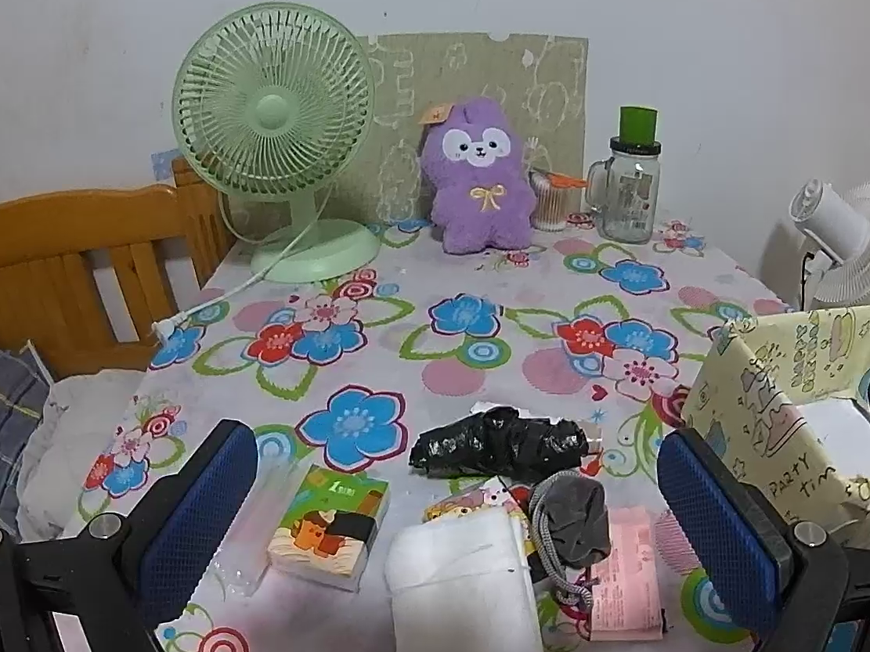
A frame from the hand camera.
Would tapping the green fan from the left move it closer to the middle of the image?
Yes.
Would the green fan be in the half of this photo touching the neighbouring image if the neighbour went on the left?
Yes.
